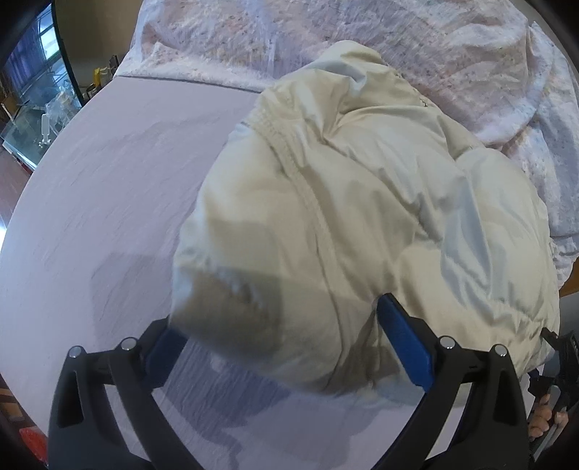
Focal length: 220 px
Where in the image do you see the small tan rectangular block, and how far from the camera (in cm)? No small tan rectangular block in view, so I can't say.
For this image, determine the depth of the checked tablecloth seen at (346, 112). I can't spot any checked tablecloth.
pale lilac sheet visible? True or false? True
Where in the image can you see the bed? (109, 181)
